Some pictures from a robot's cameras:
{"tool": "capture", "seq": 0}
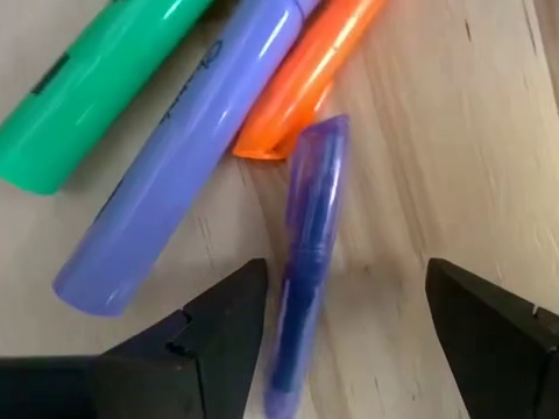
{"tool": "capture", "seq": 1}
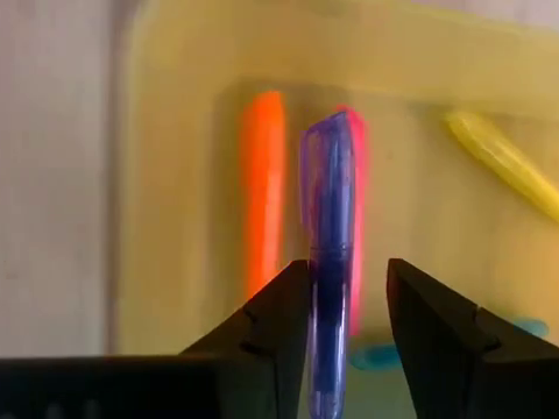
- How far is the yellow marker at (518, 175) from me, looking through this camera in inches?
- The distance from the camera to the yellow marker at (518, 175) comes out to 5.8 inches.
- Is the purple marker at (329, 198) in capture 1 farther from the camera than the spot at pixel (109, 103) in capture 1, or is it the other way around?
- Of the purple marker at (329, 198) in capture 1 and the spot at pixel (109, 103) in capture 1, the one with the larger depth is the spot at pixel (109, 103) in capture 1.
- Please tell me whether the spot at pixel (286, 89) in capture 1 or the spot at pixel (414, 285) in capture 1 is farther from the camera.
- Between the spot at pixel (286, 89) in capture 1 and the spot at pixel (414, 285) in capture 1, the more distant from the lens is the spot at pixel (286, 89) in capture 1.
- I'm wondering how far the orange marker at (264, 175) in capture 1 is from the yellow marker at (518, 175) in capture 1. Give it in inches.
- The yellow marker at (518, 175) in capture 1 and the orange marker at (264, 175) in capture 1 sit about 4.1 inches from each other.
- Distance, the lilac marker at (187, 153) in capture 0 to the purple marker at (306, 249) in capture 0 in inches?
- Measured in 3D, the distance from the lilac marker at (187, 153) in capture 0 to the purple marker at (306, 249) in capture 0 is 1.5 inches.
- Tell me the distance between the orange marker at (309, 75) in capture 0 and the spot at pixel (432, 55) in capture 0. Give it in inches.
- The straight-line distance between the orange marker at (309, 75) in capture 0 and the spot at pixel (432, 55) in capture 0 is 1.5 inches.
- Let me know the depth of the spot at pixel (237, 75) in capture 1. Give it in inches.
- By my estimate, the spot at pixel (237, 75) in capture 1 is 5.4 inches from the camera.
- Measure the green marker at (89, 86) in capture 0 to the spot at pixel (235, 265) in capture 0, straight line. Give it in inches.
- The spot at pixel (235, 265) in capture 0 lies at a distance from the green marker at (89, 86) in capture 0 of about 2.2 inches.
